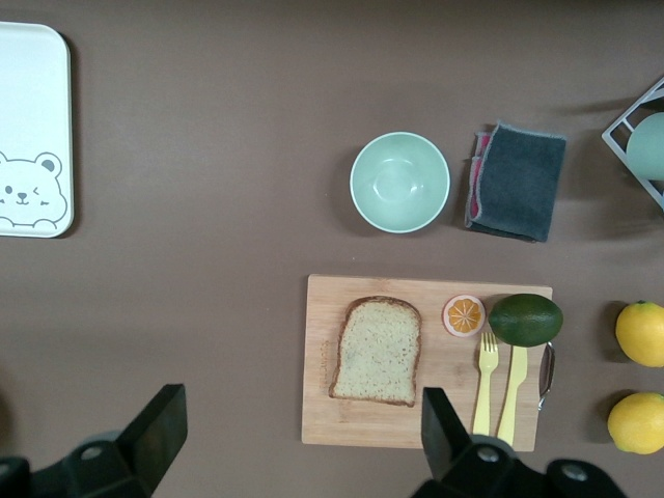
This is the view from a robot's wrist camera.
[INFO] 3D distance between pixel (613, 205) and pixel (251, 268) (cm): 49.7
[INFO] pixel (363, 283) minus pixel (457, 426) depth (cm): 41.5
[INFO] pixel (248, 258) distance from lens (cm): 54.3
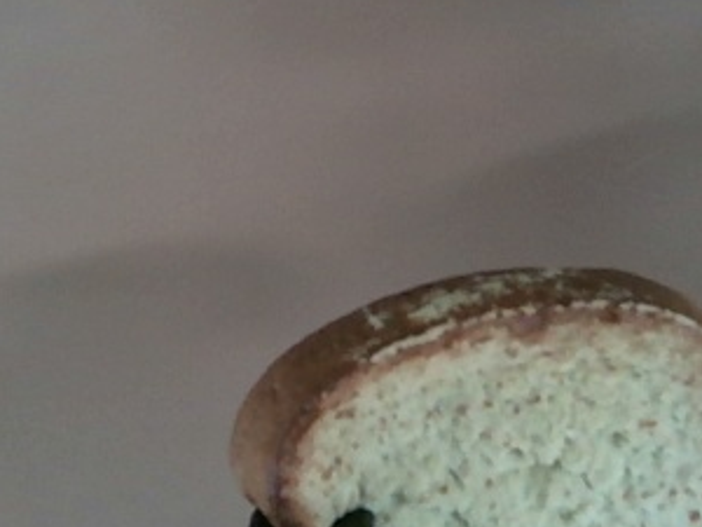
[INFO] 3D distance between pixel (462, 101) and pixel (153, 427) (cm): 15.6
[INFO] pixel (153, 427) minus pixel (85, 104) depth (cm): 5.0
[INFO] pixel (590, 125) distance from lens (cm): 29.5
